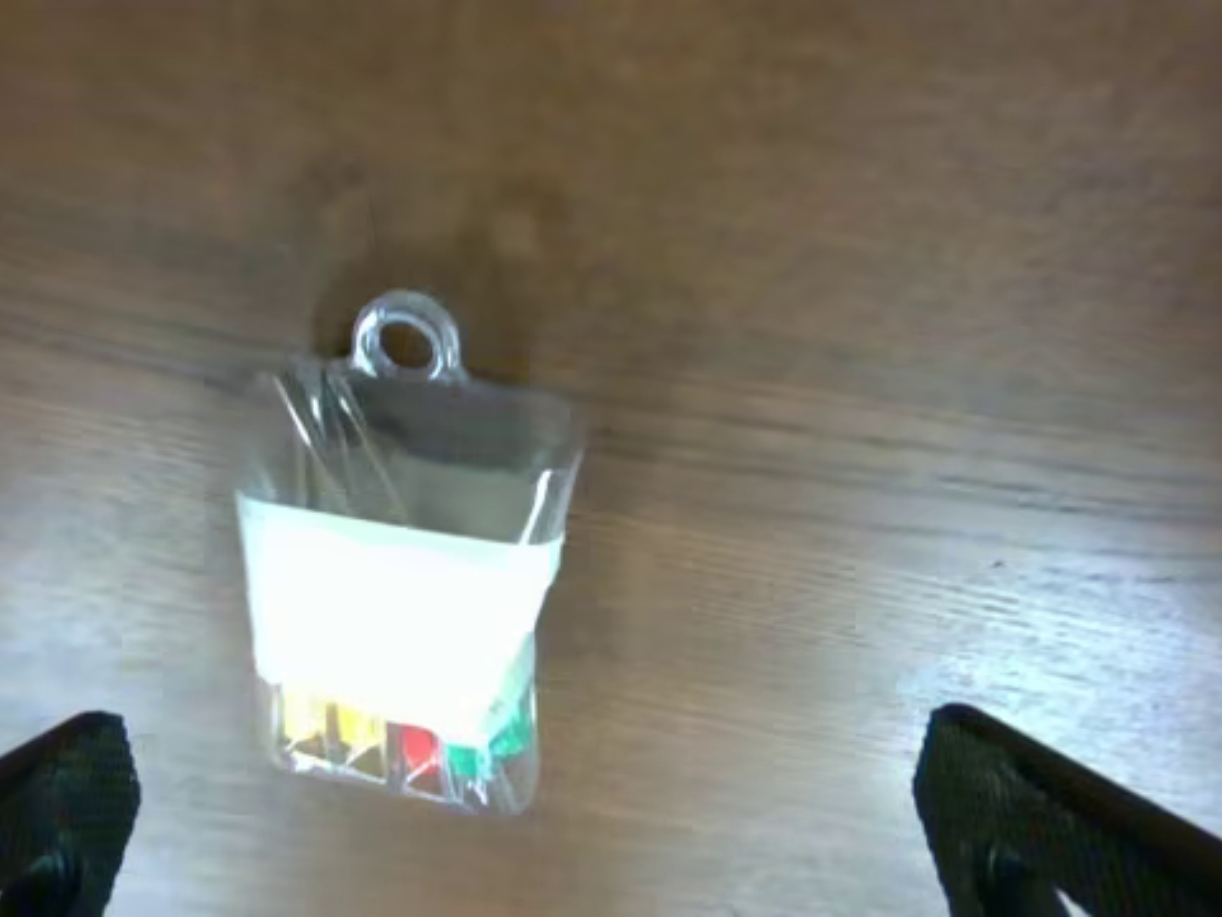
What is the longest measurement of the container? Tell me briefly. Roughly 11.8 cm.
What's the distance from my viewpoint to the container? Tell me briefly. About 18.4 cm.
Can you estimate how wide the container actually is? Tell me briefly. About 6.3 cm across.
